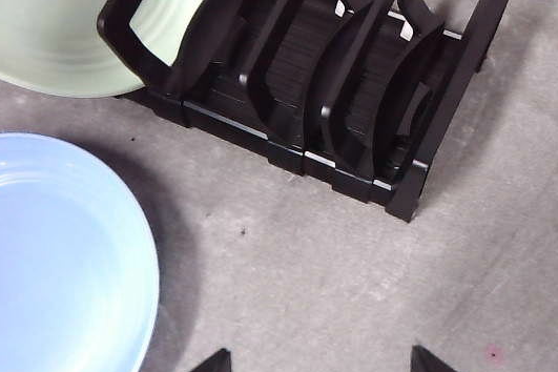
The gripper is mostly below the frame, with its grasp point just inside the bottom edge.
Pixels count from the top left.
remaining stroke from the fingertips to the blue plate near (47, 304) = 14.8 centimeters.
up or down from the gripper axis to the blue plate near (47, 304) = Down.
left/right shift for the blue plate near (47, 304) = Left by 16.1 centimeters.
